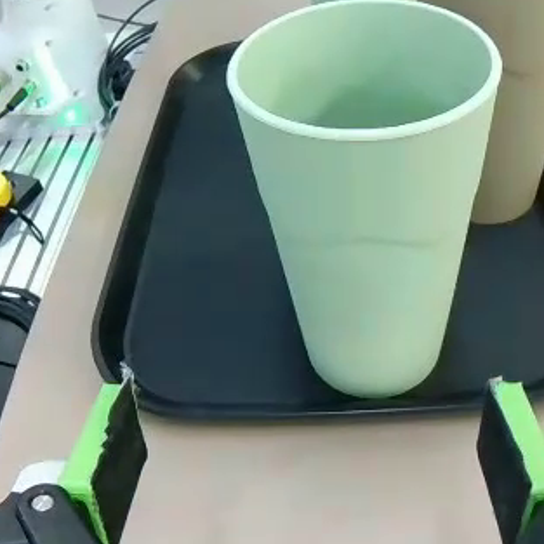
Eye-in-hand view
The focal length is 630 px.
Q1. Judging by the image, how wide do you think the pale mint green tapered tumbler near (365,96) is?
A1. Around 7.2 cm.

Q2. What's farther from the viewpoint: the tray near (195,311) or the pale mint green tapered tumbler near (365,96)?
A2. The tray.

